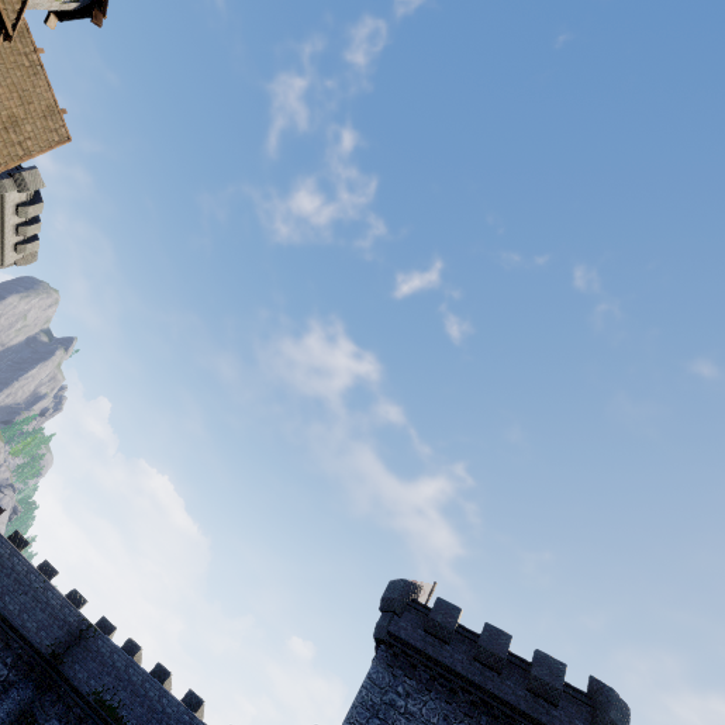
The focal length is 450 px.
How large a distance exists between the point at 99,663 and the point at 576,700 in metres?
25.5

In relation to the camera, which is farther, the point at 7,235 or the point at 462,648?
the point at 7,235

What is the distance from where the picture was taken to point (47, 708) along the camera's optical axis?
2406cm

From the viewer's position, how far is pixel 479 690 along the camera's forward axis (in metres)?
21.3

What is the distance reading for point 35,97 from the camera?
11.9 metres

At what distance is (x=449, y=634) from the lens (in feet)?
74.7

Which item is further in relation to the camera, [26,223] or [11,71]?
[26,223]

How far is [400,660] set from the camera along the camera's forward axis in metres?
22.6

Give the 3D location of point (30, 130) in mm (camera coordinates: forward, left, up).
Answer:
(11562, 8883, 6187)

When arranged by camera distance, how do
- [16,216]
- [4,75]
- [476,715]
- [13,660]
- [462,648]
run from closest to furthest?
[4,75] < [476,715] < [462,648] < [13,660] < [16,216]

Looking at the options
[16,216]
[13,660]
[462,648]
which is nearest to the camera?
[462,648]

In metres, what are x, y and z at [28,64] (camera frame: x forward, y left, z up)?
(11.66, 9.00, 8.01)

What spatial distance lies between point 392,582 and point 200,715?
1525 cm

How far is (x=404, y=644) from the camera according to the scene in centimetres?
2287

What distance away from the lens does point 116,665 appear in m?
25.3

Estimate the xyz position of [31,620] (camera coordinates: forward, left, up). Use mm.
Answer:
(25557, 19570, -15146)

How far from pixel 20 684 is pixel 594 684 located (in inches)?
1187

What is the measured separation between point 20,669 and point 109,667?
5.03 metres

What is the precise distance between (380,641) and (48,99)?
86.3 feet

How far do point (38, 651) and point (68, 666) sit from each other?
195 centimetres

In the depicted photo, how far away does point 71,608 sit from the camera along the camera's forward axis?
26839mm

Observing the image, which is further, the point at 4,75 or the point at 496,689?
the point at 496,689

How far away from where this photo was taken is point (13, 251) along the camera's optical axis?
37.0m
